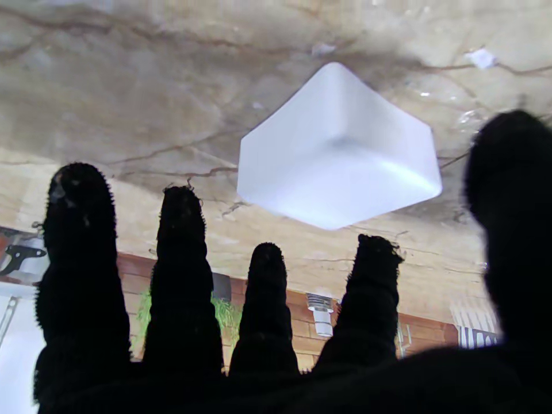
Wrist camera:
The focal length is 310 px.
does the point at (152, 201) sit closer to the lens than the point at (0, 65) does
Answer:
no
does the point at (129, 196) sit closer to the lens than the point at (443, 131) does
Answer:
no
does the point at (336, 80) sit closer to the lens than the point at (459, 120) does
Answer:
yes
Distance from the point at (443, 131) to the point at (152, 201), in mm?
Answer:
168
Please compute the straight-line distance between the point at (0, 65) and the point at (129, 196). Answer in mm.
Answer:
106
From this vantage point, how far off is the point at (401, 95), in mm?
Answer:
118
